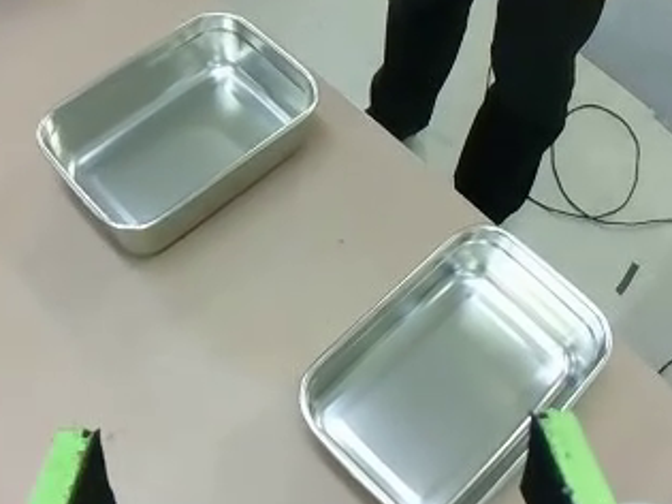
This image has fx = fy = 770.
[request] What would the container at 197,116 measure tip to tip?
[reply] 18.9 centimetres
